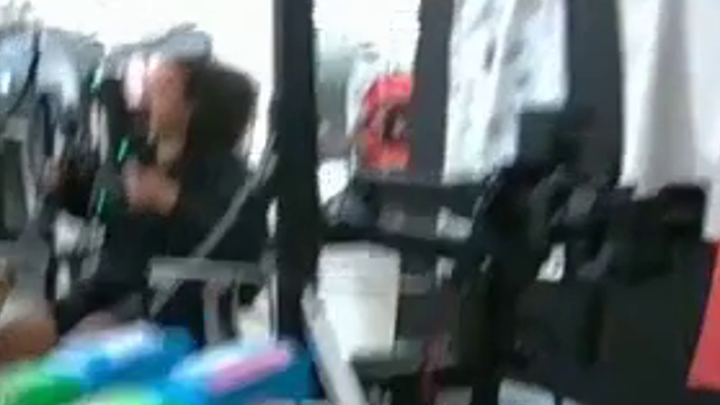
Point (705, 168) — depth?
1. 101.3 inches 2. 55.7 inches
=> 1.
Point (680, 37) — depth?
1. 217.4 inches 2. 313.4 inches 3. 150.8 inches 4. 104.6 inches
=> 4.
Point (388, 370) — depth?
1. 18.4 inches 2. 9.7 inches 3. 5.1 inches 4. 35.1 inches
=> 4.
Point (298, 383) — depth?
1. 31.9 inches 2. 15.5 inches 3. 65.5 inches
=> 2.
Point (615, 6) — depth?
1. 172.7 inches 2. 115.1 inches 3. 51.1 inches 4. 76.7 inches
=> 2.
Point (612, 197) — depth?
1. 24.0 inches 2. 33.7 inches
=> 2.
